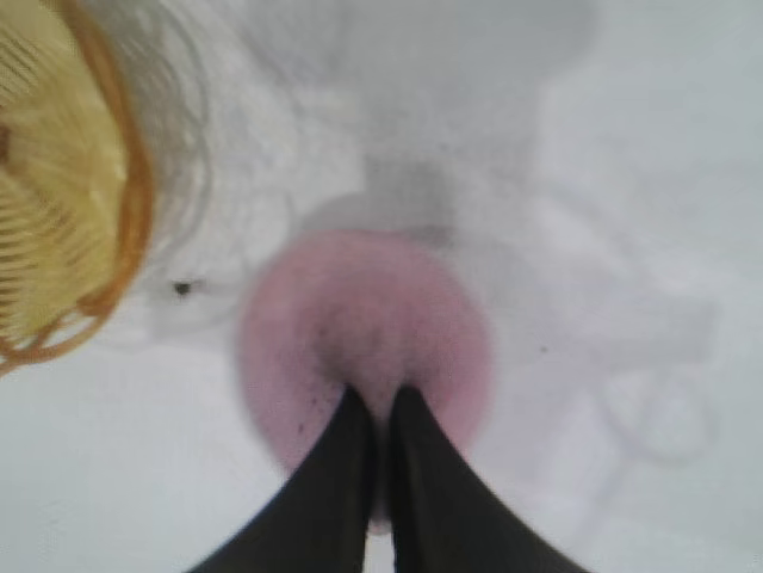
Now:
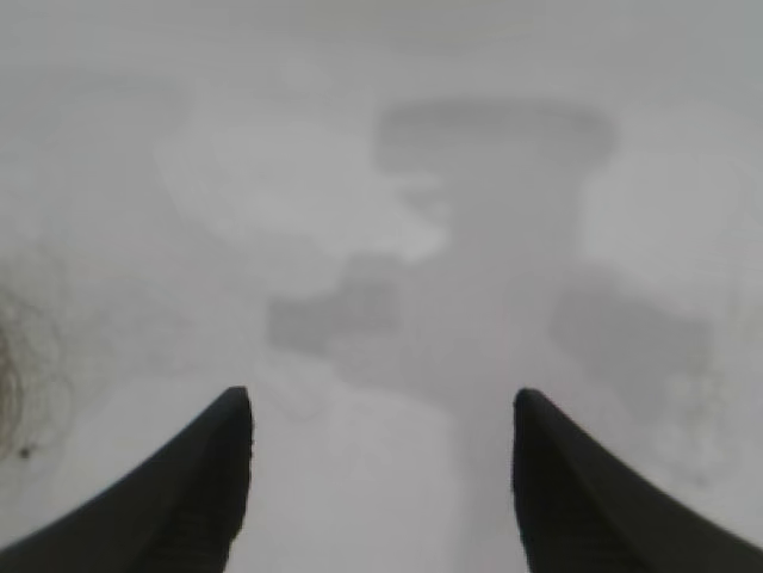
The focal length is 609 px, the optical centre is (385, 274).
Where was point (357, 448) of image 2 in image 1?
[678, 408]
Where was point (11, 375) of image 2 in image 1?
[197, 161]
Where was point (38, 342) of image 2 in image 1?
[260, 123]
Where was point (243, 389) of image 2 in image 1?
on the gripper
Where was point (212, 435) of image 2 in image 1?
on the gripper
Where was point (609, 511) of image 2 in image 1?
on the gripper
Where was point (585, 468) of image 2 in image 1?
on the gripper
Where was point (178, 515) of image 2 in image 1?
on the gripper
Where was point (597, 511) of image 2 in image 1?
on the gripper
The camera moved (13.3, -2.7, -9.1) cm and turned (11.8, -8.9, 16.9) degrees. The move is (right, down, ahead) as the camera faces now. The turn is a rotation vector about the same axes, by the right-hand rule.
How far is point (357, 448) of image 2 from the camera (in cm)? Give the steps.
Same point in image 1: (678, 408)
Lens distortion: small
Corrected for the turn = (678, 408) rotated by (-11.8, 8.9, -16.9) degrees = (878, 443)
Parallax in x = 878 - 357 = 521 px
Pixels from centre = 878 - 385 = 493 px
Depth = (focal length * move right - pixels from centre * move ahead) / parallax = (609 * 13.3 - 493 * (-9.1)) / 521 = (8099.7 - (-4486.3)) / 521 = 12586 / 521 = 24.2 cm
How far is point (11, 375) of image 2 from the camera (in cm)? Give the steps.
Same point in image 1: (197, 161)
Lens distortion: small
Corrected for the turn = (197, 161) rotated by (-11.8, 8.9, -16.9) degrees = (291, 331)
Parallax in x = 291 - 11 = 280 px
Pixels from centre = 291 - 385 = -94 px
Depth = (focal length * move right - pixels from centre * move ahead) / parallax = (609 * 13.3 - (-94) * (-9.1)) / 280 = (8099.7 - 855.4) / 280 = 7244.3 / 280 = 25.9 cm
